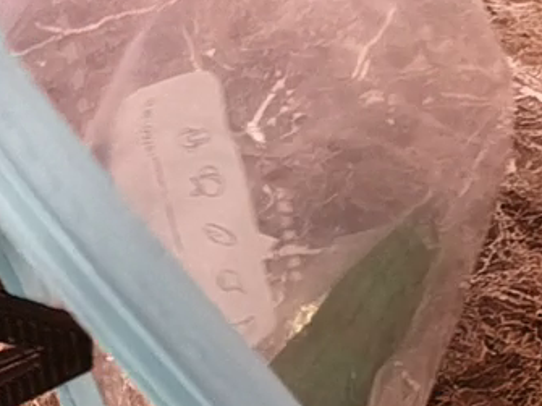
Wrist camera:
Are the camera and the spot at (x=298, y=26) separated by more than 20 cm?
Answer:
Yep
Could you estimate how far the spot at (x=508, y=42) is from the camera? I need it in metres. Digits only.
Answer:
0.299
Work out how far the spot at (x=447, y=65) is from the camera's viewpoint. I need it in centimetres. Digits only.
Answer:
30.4
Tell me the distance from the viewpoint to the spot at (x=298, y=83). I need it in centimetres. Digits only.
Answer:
31.1
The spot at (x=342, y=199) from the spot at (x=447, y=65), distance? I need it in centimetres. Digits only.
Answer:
10.8
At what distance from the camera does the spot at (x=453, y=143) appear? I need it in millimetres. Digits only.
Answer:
280
